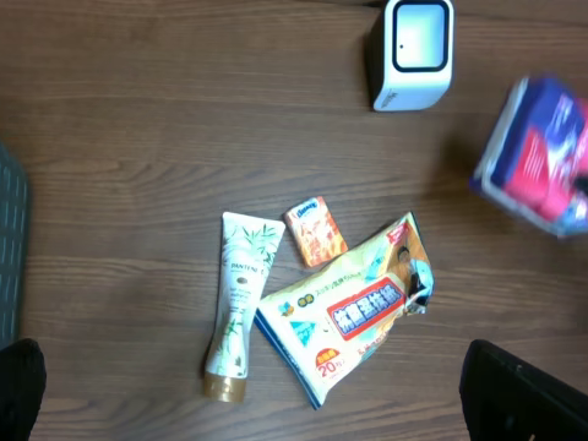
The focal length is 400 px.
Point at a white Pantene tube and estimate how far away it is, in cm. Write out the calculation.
Location: (250, 233)
Endpoints: (223, 399), (254, 217)
Span in pixels = √((254 - 223)² + (399 - 217)²) = 185 px
True span ≈ 20.9 cm
Distance = focal length × true span / span in pixels = 400 × 20.9 / 185 = 45.2 cm
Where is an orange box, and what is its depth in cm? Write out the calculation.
Location: (310, 221)
Endpoints: (301, 204), (329, 259)
Span in pixels = √((329 - 301)² + (259 - 204)²) = 62 px
True span ≈ 7.4 cm
Distance = focal length × true span / span in pixels = 400 × 7.4 / 62 = 47.7 cm
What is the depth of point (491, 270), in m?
0.521
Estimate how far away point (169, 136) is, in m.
0.516
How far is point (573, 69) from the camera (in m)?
0.586
